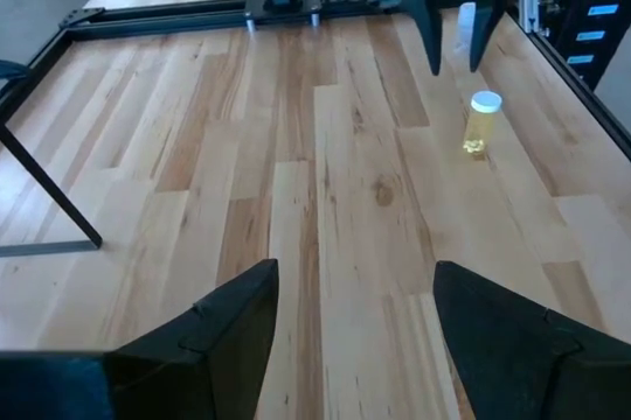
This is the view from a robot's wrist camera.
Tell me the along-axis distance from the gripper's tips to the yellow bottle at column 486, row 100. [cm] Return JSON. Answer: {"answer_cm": 27.6}
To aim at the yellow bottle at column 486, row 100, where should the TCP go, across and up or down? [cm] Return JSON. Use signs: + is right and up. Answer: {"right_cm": 13.8, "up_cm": 3.4}
